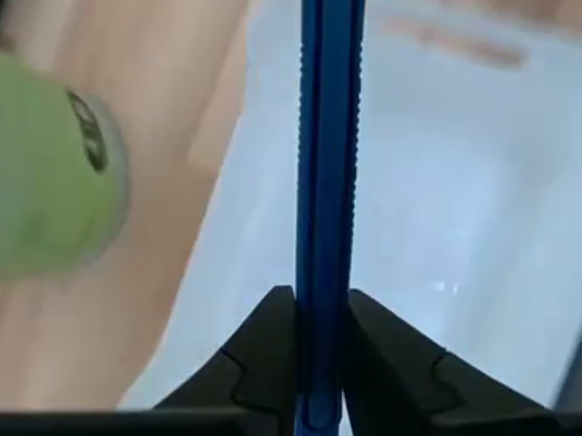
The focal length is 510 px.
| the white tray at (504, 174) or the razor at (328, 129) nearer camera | The razor |
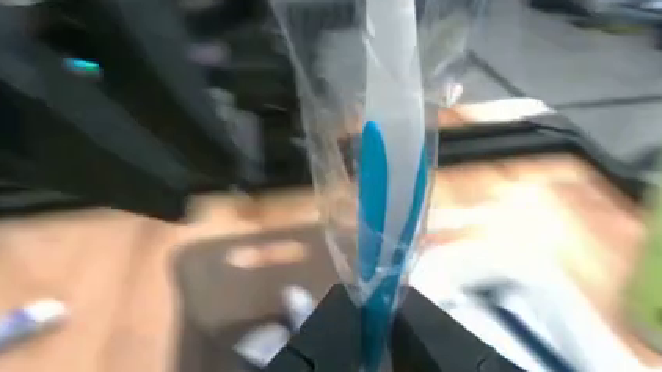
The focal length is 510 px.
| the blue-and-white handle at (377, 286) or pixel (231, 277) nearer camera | The blue-and-white handle at (377, 286) |
